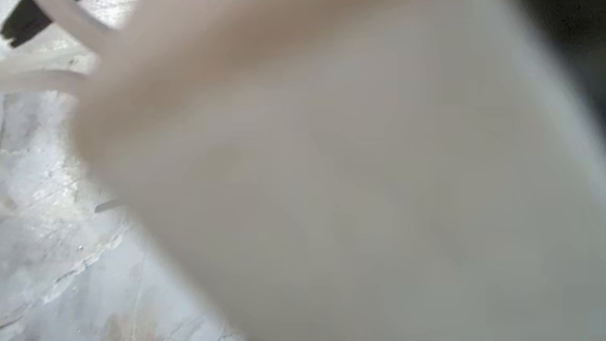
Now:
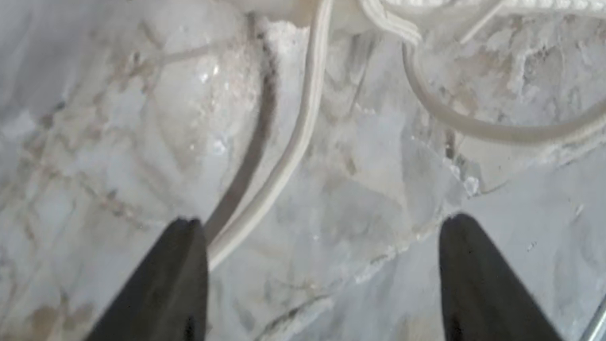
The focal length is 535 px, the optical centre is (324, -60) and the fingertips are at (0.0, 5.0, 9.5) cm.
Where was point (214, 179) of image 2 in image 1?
out of view
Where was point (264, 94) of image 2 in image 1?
out of view
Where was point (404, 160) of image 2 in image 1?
[73, 185]
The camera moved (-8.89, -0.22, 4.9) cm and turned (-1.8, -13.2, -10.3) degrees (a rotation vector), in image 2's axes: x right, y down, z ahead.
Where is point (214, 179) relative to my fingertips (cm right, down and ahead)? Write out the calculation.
Same point in image 1: out of view, so can't triangulate
Depth by eye ≈ 14.7 cm
Right of the camera ≈ -3.0 cm
Down from the camera ≈ 6.1 cm
From the fingertips = (right, down, depth) - fingertips = (-3.0, 6.1, 14.7) - (0.0, 5.0, 9.5) = (-3.0, 1.1, 5.2) cm
Between the fingers? no
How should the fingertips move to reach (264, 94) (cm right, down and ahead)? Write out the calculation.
Same point in image 1: out of view, so can't triangulate
Depth by eye ≈ 15.0 cm
Right of the camera ≈ -1.7 cm
Down from the camera ≈ 4.0 cm
From the fingertips = (right, down, depth) - fingertips = (-1.7, 4.0, 15.0) - (0.0, 5.0, 9.5) = (-1.7, -1.0, 5.5) cm
Between the fingers? no
